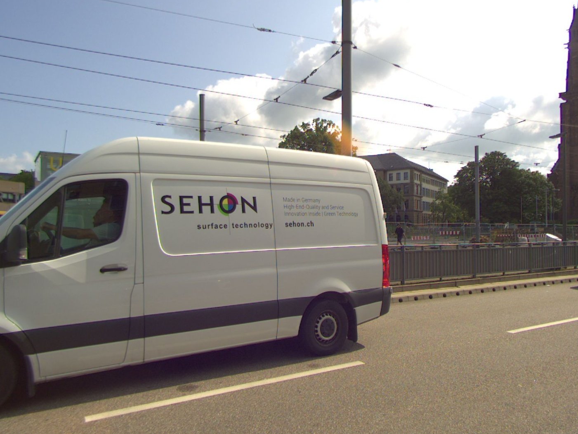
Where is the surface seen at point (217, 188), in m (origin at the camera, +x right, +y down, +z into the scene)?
(-0.82, -0.32, 4.66)

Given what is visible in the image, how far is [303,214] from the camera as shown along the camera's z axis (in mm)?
5198

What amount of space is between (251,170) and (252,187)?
21 centimetres

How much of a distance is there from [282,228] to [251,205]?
47 centimetres

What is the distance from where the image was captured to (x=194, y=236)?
4408 mm

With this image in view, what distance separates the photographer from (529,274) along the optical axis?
1295 centimetres

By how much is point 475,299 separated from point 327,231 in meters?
5.85

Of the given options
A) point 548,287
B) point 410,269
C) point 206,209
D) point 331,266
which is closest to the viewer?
point 206,209

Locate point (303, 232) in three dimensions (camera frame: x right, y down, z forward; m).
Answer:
(0.17, 0.18, 5.08)

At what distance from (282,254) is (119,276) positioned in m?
1.82

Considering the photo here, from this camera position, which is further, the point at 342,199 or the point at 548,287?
the point at 548,287

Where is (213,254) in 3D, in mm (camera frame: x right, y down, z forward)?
(-808, 378, 4301)

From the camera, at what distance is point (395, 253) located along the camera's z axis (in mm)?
5850

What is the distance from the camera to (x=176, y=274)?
166 inches

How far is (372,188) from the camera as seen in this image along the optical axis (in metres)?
5.82

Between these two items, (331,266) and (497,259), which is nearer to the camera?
(331,266)

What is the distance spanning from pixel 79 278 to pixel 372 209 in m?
3.78

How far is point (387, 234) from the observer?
583cm

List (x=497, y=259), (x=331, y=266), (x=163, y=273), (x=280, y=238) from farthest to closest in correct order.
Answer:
(x=497, y=259) → (x=331, y=266) → (x=280, y=238) → (x=163, y=273)

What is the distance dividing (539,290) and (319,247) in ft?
28.0

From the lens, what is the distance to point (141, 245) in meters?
5.15

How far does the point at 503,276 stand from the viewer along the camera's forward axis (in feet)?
40.3

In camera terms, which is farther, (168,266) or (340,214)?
(340,214)
